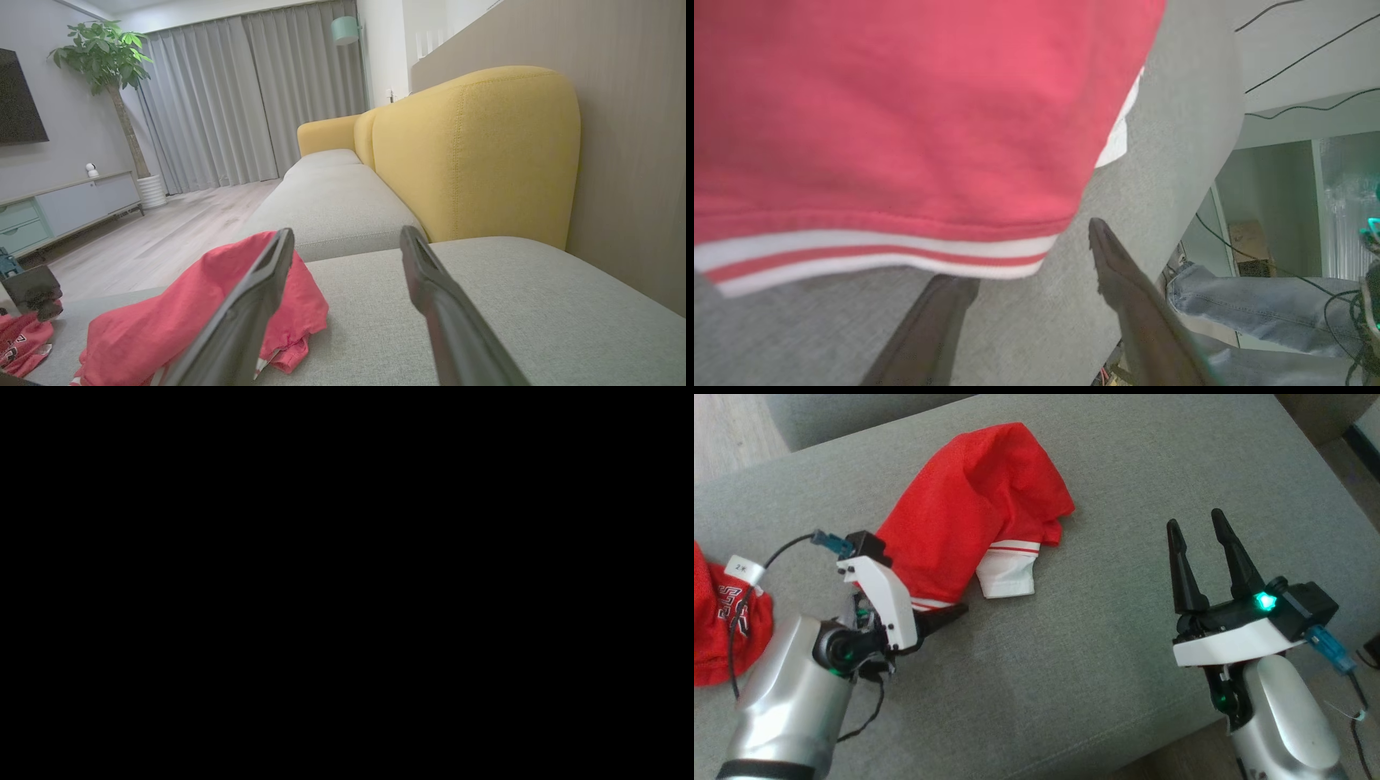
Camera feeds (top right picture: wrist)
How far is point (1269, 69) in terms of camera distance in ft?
2.40

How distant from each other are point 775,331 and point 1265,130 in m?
1.03

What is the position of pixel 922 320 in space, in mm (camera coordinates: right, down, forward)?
(-28, 28, 64)

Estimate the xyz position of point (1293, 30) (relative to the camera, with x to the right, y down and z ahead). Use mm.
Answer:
(694, -471, 660)

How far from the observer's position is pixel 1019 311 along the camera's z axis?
0.467 ft

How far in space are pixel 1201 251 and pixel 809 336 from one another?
1.25 meters

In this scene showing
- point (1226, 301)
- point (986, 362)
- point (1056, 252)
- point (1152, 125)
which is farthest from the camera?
point (1226, 301)

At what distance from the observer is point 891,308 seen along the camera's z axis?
10.0 centimetres

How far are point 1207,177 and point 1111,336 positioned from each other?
253 mm

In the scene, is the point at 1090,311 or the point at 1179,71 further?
the point at 1179,71

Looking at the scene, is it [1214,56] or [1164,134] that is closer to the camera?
[1164,134]

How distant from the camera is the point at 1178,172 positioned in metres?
0.27

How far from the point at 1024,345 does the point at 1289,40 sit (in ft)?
3.38

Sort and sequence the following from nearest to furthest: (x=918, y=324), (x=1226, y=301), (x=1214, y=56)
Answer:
(x=918, y=324) → (x=1214, y=56) → (x=1226, y=301)

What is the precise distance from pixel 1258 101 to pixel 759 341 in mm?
1076

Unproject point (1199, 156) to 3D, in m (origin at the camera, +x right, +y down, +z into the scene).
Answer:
(0.197, -0.059, 0.314)

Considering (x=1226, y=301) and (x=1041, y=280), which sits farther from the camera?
(x=1226, y=301)

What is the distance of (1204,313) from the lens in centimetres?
78.9

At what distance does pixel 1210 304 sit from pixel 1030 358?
0.85 meters

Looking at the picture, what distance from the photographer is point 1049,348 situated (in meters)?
0.16

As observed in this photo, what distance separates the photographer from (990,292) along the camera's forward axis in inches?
5.09

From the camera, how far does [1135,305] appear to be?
0.07 m

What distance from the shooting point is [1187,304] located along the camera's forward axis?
0.84m
